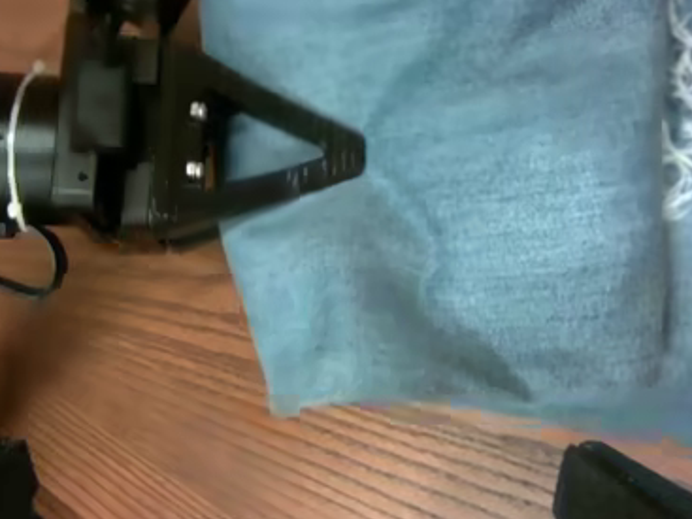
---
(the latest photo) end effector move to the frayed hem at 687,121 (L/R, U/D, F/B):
right: 13.2 centimetres, up: 2.5 centimetres, forward: 13.4 centimetres
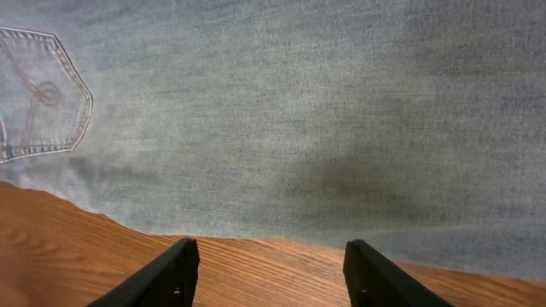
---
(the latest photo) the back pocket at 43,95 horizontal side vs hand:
left
